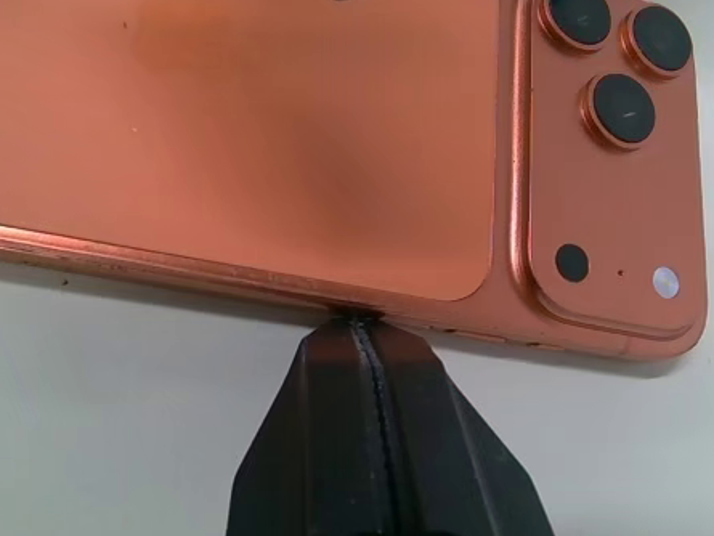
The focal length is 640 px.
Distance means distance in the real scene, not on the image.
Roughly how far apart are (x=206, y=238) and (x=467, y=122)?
0.049 meters

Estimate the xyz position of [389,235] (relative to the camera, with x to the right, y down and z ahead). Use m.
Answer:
(0.005, -0.005, 0.099)

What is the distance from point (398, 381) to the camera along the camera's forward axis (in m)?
0.072

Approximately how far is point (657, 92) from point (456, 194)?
5.2cm

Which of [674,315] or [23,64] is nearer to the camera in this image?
[23,64]

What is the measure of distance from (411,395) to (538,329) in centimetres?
4.3

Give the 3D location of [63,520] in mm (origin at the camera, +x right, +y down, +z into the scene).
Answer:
(-40, 35, 82)

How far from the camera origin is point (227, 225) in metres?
0.091

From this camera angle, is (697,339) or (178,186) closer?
(178,186)

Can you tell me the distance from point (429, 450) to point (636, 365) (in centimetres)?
6.9

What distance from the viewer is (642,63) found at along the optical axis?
0.126 meters

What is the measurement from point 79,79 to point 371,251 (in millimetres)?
50

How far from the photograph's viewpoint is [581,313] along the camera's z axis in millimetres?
106

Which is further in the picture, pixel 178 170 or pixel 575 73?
pixel 575 73

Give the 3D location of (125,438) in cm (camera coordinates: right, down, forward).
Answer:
(-3.3, 2.4, 8.7)

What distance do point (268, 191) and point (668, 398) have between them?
0.271 feet

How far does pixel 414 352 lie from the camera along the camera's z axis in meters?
0.078

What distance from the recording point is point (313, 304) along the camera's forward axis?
0.094 metres

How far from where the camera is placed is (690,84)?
0.134m

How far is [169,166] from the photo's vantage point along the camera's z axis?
0.297ft

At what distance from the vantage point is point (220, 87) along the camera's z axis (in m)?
0.096
